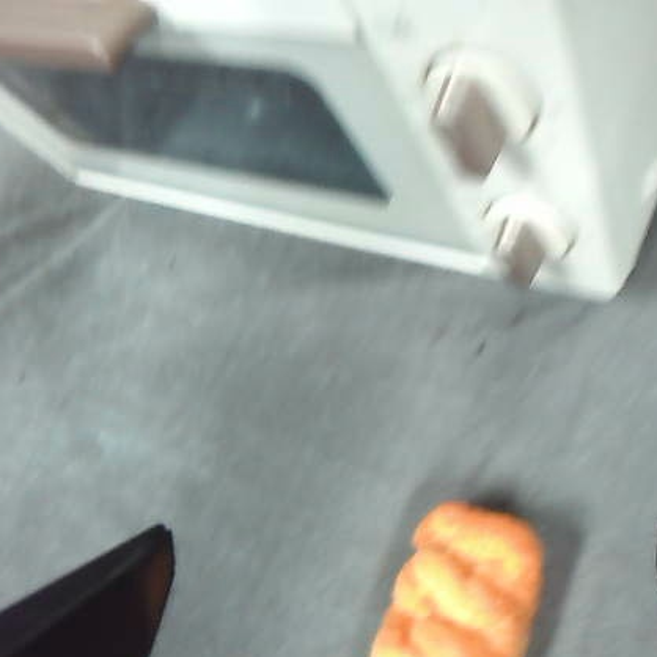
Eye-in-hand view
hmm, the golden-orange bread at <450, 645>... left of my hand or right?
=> right
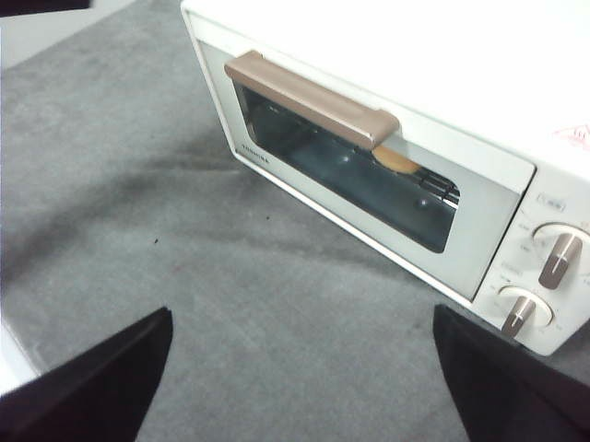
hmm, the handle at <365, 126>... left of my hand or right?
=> right
